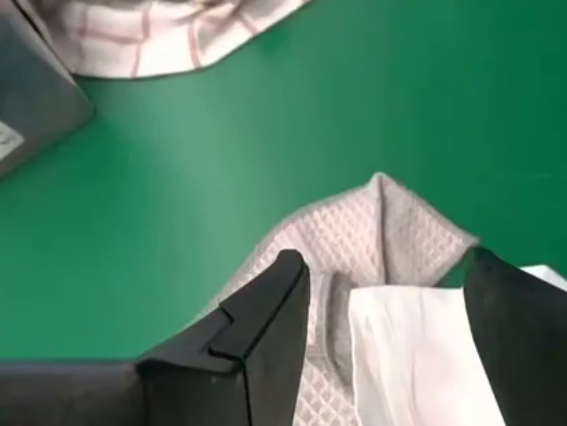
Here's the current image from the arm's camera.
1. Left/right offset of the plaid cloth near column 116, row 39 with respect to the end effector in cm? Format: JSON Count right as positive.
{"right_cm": -21.6}
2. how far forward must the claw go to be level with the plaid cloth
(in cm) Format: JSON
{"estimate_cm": 32.0}
